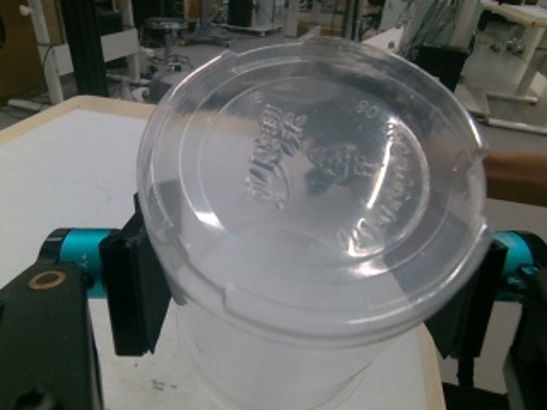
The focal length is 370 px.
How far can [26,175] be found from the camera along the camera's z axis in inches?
15.87

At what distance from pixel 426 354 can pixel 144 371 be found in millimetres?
196

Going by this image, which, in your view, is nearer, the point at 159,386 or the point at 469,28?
the point at 159,386

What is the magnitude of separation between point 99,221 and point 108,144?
17.4 cm

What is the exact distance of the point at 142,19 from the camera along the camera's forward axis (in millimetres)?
2836

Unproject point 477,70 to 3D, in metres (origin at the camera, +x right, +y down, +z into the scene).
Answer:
(1.915, -1.263, 3.589)

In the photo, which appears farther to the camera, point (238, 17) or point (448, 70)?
point (238, 17)

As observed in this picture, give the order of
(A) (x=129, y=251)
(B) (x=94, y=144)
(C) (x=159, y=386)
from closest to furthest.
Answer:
1. (A) (x=129, y=251)
2. (C) (x=159, y=386)
3. (B) (x=94, y=144)

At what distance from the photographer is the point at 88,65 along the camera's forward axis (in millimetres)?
1234

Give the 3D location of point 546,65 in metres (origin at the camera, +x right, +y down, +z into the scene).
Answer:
(2.097, -1.075, 2.973)

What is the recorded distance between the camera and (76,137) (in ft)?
1.618

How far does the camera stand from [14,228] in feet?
1.076

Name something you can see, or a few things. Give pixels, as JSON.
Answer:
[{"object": "clear round lid", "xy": [311, 180]}, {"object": "clear plastic cup", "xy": [274, 366]}]

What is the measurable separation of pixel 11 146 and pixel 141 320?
493 millimetres

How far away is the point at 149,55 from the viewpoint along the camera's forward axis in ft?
9.494

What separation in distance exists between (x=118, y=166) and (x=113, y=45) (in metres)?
2.193

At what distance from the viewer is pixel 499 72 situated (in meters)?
3.587

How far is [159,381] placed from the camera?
22.6cm
